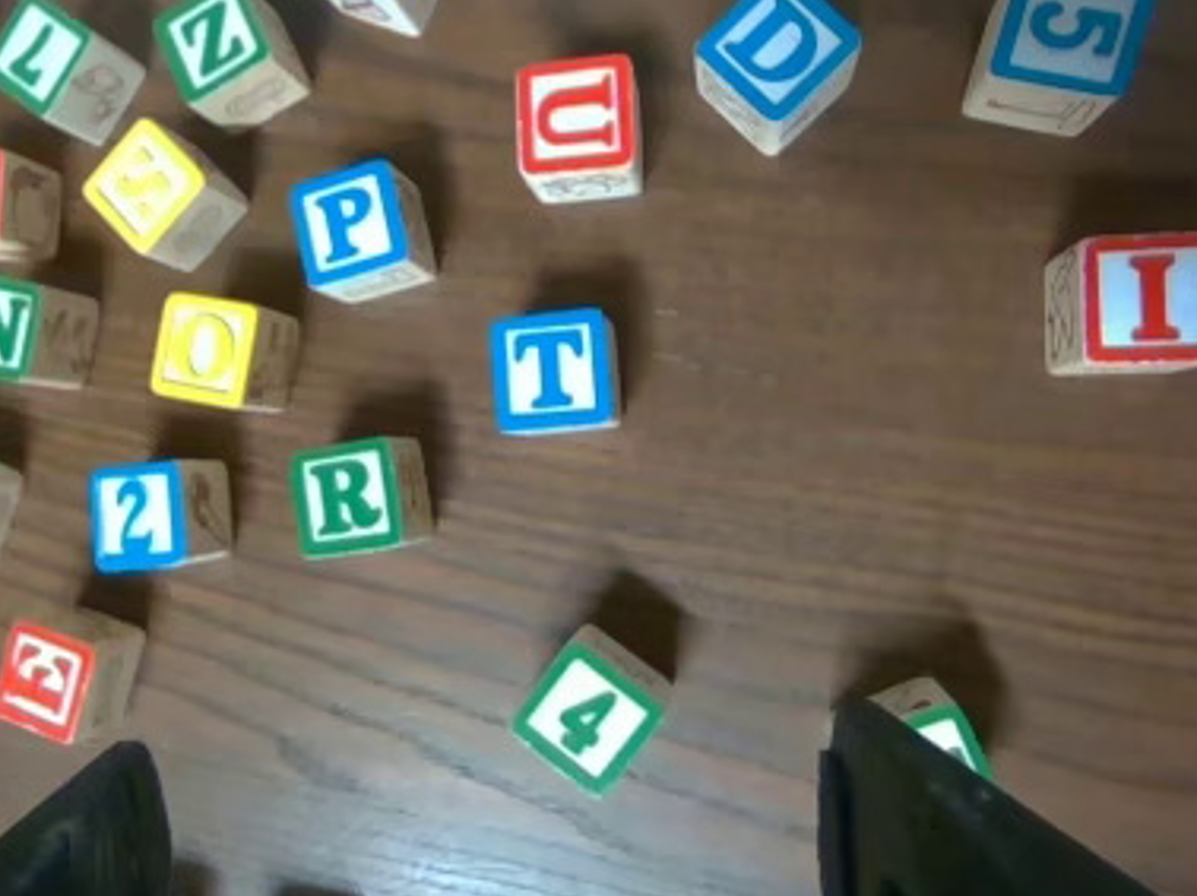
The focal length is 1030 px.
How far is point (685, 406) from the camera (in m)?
0.288
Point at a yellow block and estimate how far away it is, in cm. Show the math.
Location: (147, 182)
Edge pixels: (111, 224), (180, 145)
Apparent span = √((180 - 111)² + (224 - 145)²) = 105 px
Physical span ≈ 3.1 cm
Depth = focal length × physical span / apparent span = 1030 × 3.1 / 105 = 30.4 cm
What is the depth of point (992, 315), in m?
0.269
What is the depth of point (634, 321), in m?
0.293
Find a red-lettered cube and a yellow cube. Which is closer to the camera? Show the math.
Red-lettered cube: at (1141, 321), depth ≈ 23.3 cm
Yellow cube: at (226, 359), depth ≈ 29.1 cm
Depths: 23.3 < 29.1
Closer to the camera: red-lettered cube
